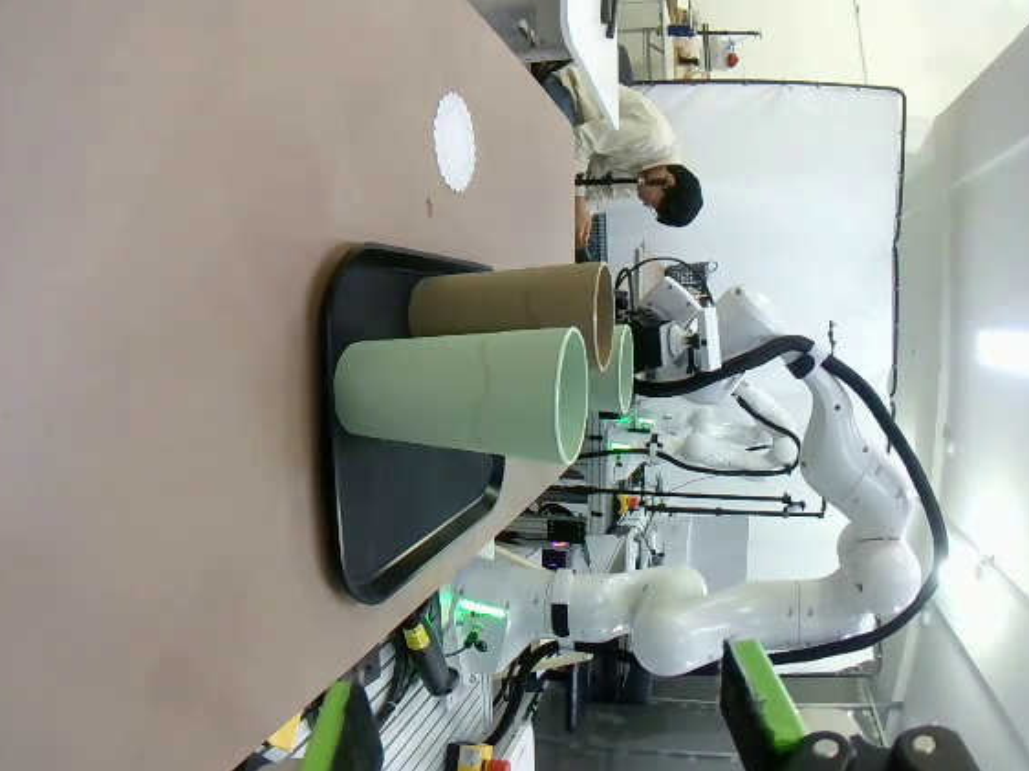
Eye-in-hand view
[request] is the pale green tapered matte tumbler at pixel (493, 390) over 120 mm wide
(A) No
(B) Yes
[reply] A
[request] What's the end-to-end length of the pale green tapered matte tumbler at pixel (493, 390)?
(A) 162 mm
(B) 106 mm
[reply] A
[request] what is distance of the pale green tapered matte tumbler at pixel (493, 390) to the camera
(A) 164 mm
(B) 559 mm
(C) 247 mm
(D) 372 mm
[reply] D
